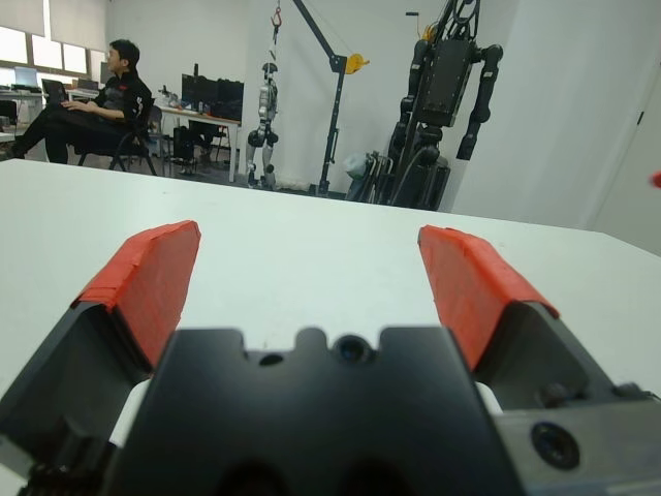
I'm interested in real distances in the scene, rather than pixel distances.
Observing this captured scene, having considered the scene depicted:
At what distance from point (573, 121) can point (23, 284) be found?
12.647ft

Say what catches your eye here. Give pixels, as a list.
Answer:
- person (99, 102)

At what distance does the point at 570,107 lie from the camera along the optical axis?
272.8 cm

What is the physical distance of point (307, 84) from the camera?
130.37 inches

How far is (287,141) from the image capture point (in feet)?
11.69

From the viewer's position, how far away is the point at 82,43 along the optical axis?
11.558ft

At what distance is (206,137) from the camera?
3.56 metres

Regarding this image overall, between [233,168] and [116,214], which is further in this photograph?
[233,168]

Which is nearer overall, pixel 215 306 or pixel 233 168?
pixel 215 306

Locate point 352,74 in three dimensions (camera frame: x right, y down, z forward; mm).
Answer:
(444, -1962, 3294)

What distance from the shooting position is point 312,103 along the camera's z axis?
340.2cm

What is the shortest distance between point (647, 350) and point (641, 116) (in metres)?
3.98

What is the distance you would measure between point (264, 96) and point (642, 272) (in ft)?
10.11

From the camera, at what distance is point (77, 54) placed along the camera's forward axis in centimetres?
353.7

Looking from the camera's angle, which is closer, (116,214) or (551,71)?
(116,214)

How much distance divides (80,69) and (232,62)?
71.87 inches

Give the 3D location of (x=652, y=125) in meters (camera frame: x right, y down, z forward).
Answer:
(3.154, -1.240, 2.717)

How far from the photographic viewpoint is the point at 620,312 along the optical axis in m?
0.40
